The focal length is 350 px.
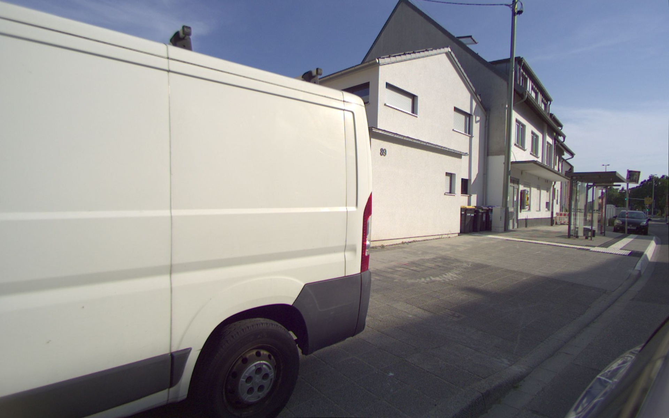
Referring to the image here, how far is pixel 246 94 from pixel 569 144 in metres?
33.8

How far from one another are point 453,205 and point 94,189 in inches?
500

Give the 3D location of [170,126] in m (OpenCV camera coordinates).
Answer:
(-0.80, -0.37, 1.73)

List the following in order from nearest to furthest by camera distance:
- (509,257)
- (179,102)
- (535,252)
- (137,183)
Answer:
1. (137,183)
2. (179,102)
3. (509,257)
4. (535,252)

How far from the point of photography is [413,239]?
11.0 meters

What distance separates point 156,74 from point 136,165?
17.7 inches

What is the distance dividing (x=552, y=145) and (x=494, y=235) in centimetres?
1579

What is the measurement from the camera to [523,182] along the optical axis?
18.5 m

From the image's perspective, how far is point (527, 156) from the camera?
19073mm

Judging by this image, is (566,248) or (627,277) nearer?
(627,277)

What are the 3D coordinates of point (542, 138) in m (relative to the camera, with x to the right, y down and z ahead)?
(13.57, -4.09, 22.06)

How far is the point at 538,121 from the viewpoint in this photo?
21.0 m

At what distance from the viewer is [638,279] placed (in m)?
7.14

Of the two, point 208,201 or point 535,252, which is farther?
point 535,252

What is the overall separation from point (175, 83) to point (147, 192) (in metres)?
0.55

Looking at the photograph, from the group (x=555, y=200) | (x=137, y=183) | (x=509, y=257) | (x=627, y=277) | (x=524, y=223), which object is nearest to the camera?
(x=137, y=183)

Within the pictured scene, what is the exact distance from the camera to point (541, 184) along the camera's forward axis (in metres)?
22.1

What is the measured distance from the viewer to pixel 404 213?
35.0 ft

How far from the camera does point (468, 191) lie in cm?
1573

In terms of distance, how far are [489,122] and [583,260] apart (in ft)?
31.2

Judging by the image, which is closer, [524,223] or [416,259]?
[416,259]

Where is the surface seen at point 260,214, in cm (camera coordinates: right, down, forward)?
(-41, 6, 202)

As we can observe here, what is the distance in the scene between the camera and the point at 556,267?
306 inches
